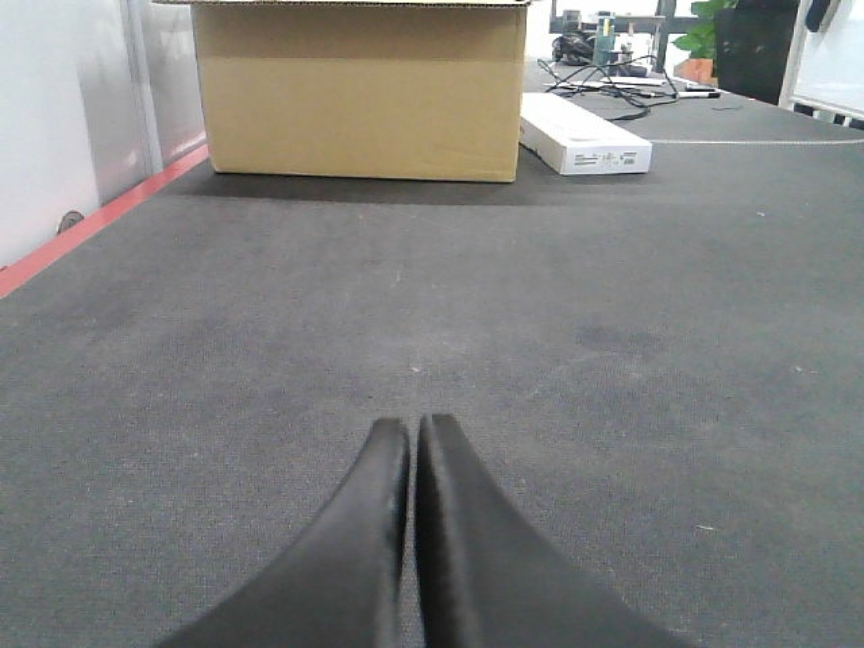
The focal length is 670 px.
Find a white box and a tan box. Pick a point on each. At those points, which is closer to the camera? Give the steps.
White box: pixel (574, 141), depth ≈ 104.9 cm
Tan box: pixel (361, 88), depth ≈ 93.8 cm
Comparison: 93.8 < 104.9
Closer to the camera: tan box
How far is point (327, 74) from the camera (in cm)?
93.4
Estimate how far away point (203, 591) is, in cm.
30.2
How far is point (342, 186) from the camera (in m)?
0.954
